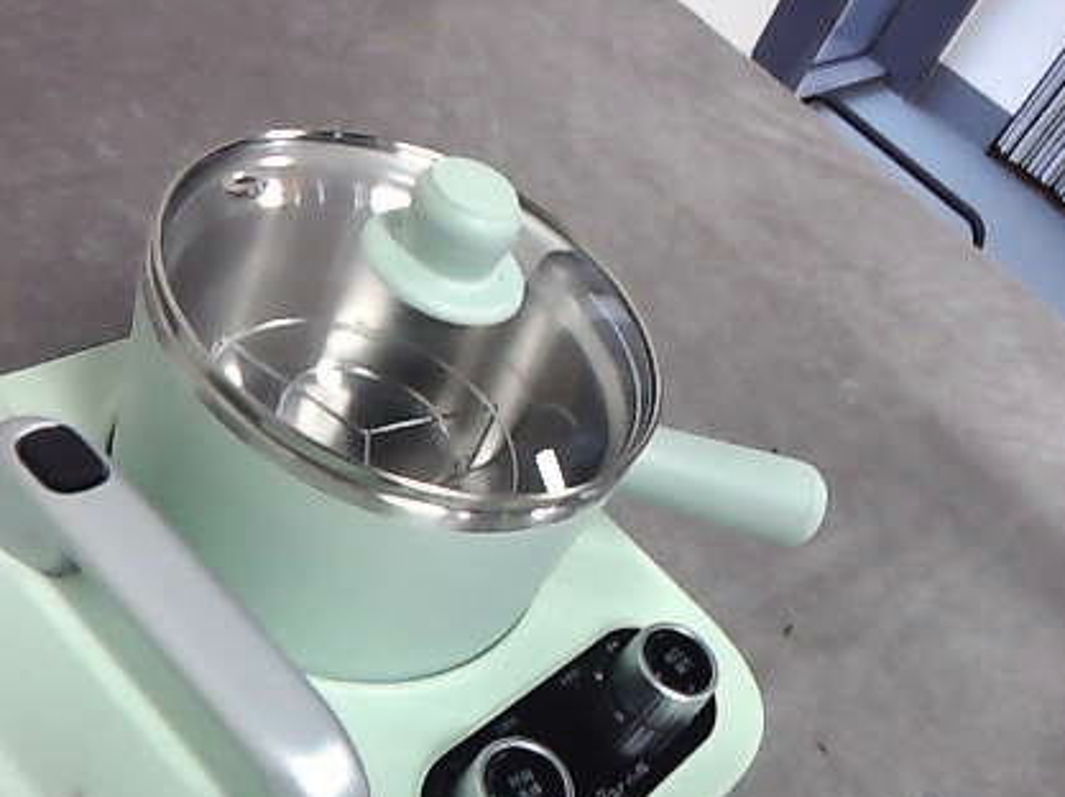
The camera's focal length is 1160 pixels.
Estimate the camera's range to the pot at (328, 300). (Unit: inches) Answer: 14.0
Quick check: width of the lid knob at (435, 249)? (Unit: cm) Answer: 4.1
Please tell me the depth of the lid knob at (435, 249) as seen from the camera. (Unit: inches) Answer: 12.4
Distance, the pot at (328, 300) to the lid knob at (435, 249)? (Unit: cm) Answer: 5.5
